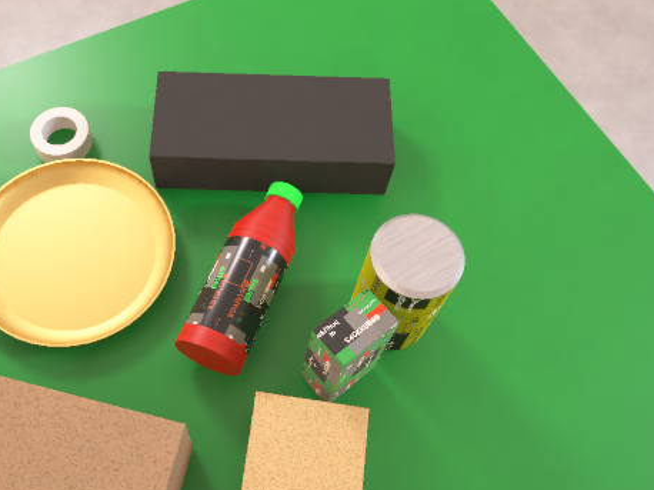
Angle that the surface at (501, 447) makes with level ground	0 degrees
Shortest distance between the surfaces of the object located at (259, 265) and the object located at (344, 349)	4.3 cm
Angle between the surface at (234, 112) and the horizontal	0 degrees
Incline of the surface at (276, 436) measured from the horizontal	0 degrees
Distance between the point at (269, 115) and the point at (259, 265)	14.5 cm
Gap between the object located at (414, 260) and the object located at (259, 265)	5.7 cm
